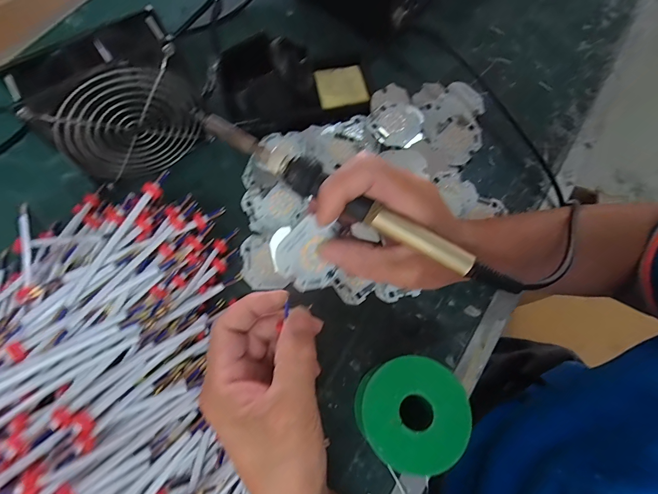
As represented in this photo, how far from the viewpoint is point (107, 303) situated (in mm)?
260

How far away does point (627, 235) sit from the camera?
0.938 feet

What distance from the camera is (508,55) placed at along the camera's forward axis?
41.1cm

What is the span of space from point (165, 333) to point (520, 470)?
280 millimetres

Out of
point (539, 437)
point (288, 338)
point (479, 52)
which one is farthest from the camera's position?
point (479, 52)

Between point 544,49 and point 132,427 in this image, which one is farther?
point 544,49

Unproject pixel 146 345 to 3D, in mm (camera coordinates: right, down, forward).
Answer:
(-136, 73, 265)

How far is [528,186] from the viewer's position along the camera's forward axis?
36.1 centimetres

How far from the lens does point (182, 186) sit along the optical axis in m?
0.361

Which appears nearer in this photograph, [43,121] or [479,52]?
[43,121]

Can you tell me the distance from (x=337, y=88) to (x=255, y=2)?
0.176m

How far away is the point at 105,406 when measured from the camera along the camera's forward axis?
243 mm

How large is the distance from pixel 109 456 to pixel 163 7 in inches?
18.39

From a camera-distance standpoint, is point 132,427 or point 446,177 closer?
point 132,427

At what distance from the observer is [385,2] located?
359 mm

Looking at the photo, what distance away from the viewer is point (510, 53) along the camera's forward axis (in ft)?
1.353

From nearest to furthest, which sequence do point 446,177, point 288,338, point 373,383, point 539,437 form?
point 288,338 → point 373,383 → point 539,437 → point 446,177

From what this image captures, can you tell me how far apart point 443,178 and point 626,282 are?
7.21 inches

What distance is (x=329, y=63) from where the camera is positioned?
0.383m

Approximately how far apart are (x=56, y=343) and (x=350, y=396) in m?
0.217

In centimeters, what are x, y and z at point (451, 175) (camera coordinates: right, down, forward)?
(12.1, -7.1, 35.1)

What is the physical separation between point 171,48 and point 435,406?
0.308 m

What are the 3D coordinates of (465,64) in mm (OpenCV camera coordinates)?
(142, -190, 371)
